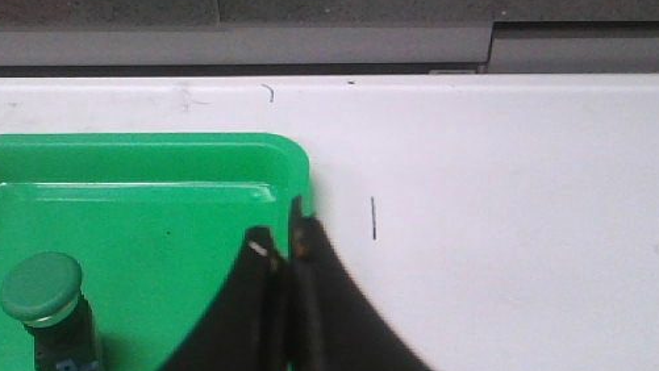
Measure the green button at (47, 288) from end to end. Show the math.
Real size ≈ 3.6 cm
Endpoints: (1, 288), (79, 288)
Size in the image = 79 - 1 = 78 px
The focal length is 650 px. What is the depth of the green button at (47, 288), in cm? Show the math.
Distance = focal length · real size / size in the image = 650 · 3.6 / 78 = 30.0 cm
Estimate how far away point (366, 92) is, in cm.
54.1
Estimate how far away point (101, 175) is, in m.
0.47
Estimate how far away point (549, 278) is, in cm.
38.3
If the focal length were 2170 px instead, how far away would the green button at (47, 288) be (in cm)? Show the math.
Distance = focal length · real size / size in the image = 2170 · 3.6 / 78 = 100.2 cm
